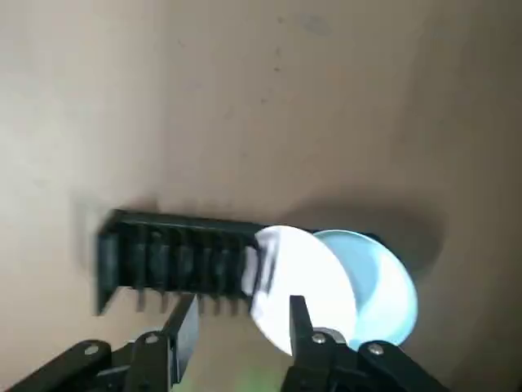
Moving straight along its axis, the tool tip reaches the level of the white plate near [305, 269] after 274 mm.
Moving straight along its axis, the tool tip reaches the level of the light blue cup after 268 mm.
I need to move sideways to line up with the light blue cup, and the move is 175 mm to the right.
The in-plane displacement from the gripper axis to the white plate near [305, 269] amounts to 67 mm to the right and 78 mm down.
